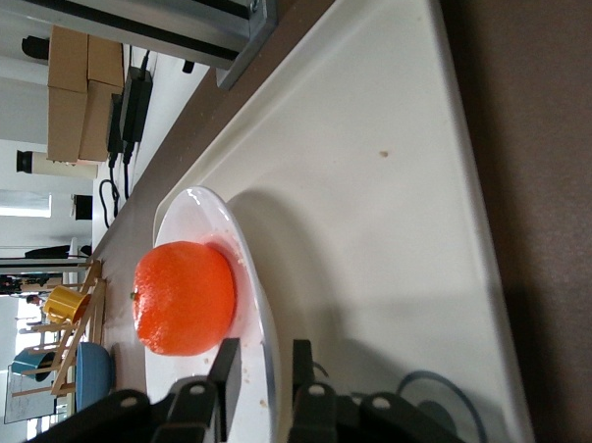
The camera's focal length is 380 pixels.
**Question:** ok so the spot at (452, 176) and the spot at (82, 294), which one is further away from the camera in this shot
**Answer:** the spot at (82, 294)

**Question:** ok so the spot at (307, 330) and the spot at (186, 16), which one is further away from the camera in this shot
**Answer:** the spot at (186, 16)

**Question:** ok so the spot at (344, 116) and the spot at (143, 124), which one is further away from the camera in this shot
**Answer:** the spot at (143, 124)

**Question:** Estimate depth: the spot at (82, 93). Measure in centimetres.
**Answer:** 72.1cm

**Question:** Kindly provide the distance between the spot at (186, 16) and the spot at (82, 294). Measure in centimetres.
**Answer:** 82.7cm

